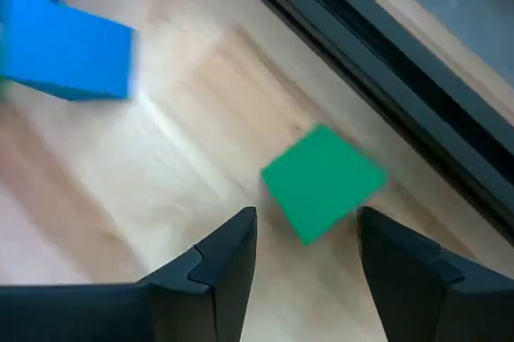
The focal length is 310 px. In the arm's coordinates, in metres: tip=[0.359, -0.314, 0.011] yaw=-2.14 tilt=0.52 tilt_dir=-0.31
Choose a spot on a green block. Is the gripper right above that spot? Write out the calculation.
Green block: pixel (321, 185)
Going straight down, the gripper lands at: (315, 224)
Offset right in the image: about 0.002 m
Offset up in the image: about 0.012 m
Image right, in the arm's axes = (cos(yaw), sin(yaw)) = (cos(-2.14), sin(-2.14)) = (-0.539, -0.842)
Image up, in the arm's axes = (-sin(yaw), cos(yaw)) = (0.842, -0.539)
Move = offset right * image right + offset up * image up = 0.002 * (-0.539, -0.842) + 0.012 * (0.842, -0.539) = (0.009, -0.008) m
Goal = tip + move = (0.359, -0.314) + (0.009, -0.008) = (0.368, -0.322) m
Length of the move = sqrt(0.009^2 + (-0.008)^2) = 0.012 m
Lined up (within 0.02 m)? 0.012 < 0.02, so yes
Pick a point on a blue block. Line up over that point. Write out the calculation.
Blue block: pixel (67, 52)
Going straight down, the gripper lands at: (315, 224)
Offset right in the image: about -0.089 m
Offset up in the image: about 0.061 m
Image right, in the arm's axes = (cos(yaw), sin(yaw)) = (cos(-2.14), sin(-2.14)) = (-0.539, -0.842)
Image up, in the arm's axes = (-sin(yaw), cos(yaw)) = (0.842, -0.539)
Move = offset right * image right + offset up * image up = -0.089 * (-0.539, -0.842) + 0.061 * (0.842, -0.539) = (0.099, 0.042) m
Goal = tip + move = (0.359, -0.314) + (0.099, 0.042) = (0.458, -0.272) m
Length of the move = sqrt(0.099^2 + 0.042^2) = 0.108 m
Lined up before moving (within 0.02 m)? 0.108 >= 0.02, so no
